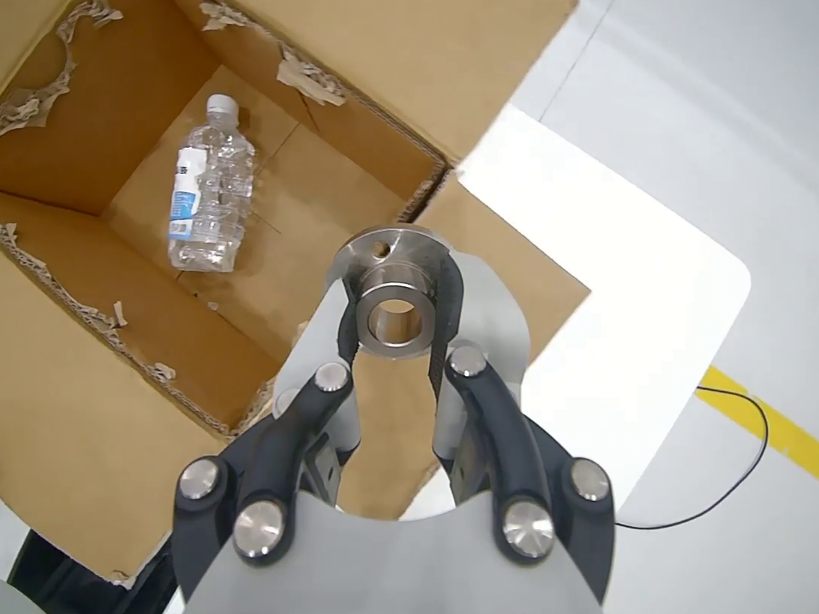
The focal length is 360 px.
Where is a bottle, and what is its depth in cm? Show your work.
Location: (216, 159)
Edges: (200, 270), (226, 95)
Size in the image = sqrt((226 - 200)**2 + (270 - 95)**2) = 177 px
True size ~ 18.0 cm
Distance = focal length * true size / size in the image = 360 * 18.0 / 177 = 36.6 cm
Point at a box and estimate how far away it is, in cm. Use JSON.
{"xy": [370, 25], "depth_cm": 23.0}
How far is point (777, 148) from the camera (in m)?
1.043
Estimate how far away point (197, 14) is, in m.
0.288
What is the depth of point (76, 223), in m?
0.342
